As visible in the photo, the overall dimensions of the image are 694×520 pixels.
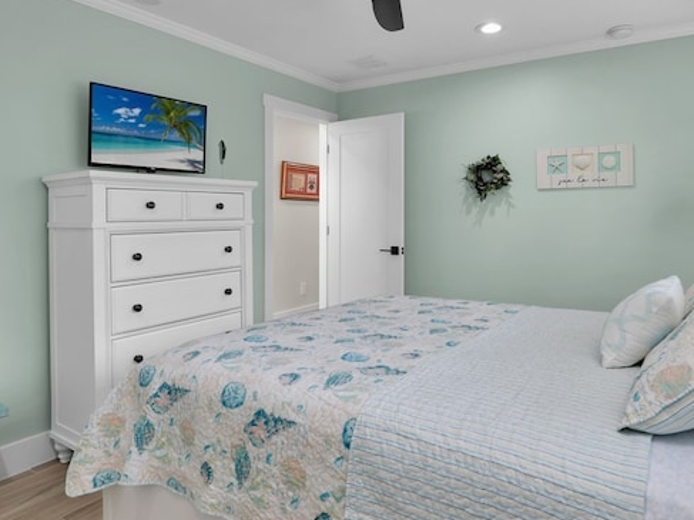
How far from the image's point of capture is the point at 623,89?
3.65 meters

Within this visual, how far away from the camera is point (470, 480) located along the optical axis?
109 centimetres

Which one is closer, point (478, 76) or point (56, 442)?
point (56, 442)

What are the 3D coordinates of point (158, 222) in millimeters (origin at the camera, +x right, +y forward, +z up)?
(-981, 2627, 194)

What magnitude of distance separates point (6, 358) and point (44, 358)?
0.19m

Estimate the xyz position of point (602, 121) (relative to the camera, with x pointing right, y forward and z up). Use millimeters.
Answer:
(1809, 3732, 988)

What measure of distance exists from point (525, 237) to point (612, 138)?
2.98 ft

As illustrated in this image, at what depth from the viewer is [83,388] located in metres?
2.48

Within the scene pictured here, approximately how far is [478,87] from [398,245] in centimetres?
142

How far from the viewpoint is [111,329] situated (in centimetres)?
244

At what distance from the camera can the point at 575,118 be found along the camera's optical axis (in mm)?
3821

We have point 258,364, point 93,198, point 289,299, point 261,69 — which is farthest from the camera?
point 289,299

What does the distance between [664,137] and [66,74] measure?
3772 millimetres

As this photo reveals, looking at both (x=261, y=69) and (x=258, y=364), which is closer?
(x=258, y=364)

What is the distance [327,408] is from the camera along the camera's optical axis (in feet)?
4.29

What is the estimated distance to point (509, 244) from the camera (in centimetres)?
412

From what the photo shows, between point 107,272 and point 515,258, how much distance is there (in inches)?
117

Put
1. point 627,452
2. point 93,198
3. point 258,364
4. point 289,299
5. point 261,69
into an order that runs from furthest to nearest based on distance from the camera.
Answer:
point 289,299 → point 261,69 → point 93,198 → point 258,364 → point 627,452

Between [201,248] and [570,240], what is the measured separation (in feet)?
8.77

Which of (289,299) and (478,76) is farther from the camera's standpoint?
(289,299)

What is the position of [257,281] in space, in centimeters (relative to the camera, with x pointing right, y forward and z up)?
(-70, 399, -16)

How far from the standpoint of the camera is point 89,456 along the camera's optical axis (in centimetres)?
162

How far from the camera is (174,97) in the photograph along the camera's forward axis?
332cm
